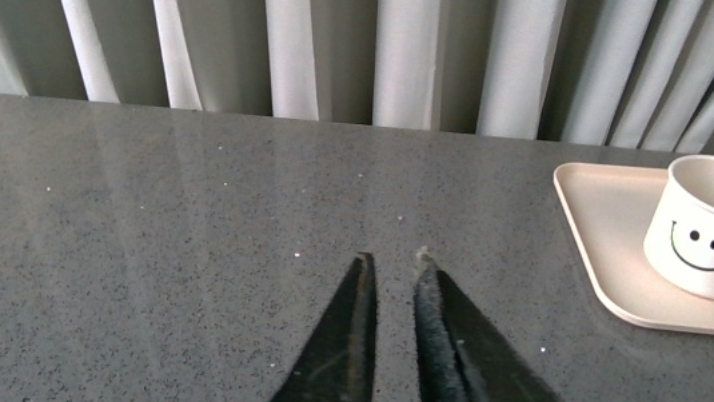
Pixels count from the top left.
How far is the mug located at (706,243) in front of your fingers, counting only the gripper's forward direction? Give it in millimetres. 234 mm.
how much left or right till im lined up with the mug located at (706,243)
Give it in millimetres. Right: 266 mm.
